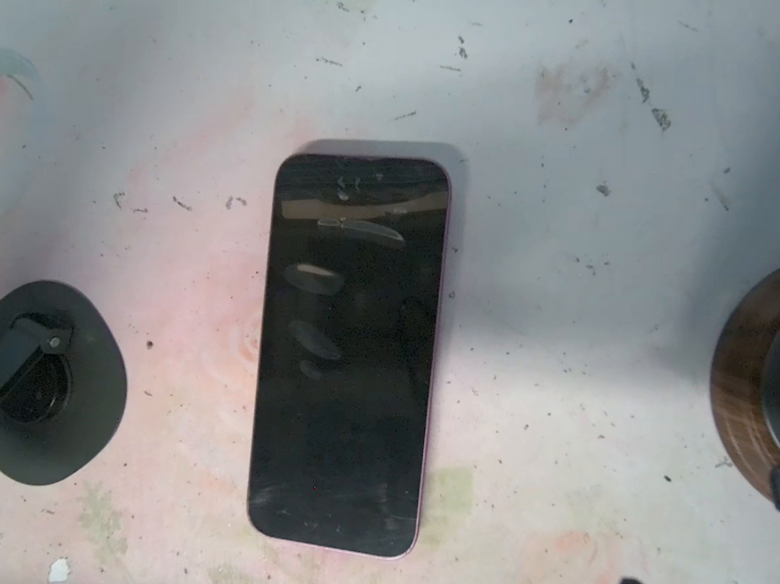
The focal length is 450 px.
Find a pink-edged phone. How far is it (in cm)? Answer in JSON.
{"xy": [350, 354], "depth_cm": 17.7}
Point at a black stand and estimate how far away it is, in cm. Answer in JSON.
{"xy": [42, 383], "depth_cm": 19.7}
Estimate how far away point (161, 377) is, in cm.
19.8
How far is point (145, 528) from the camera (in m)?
0.198
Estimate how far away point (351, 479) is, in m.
0.178
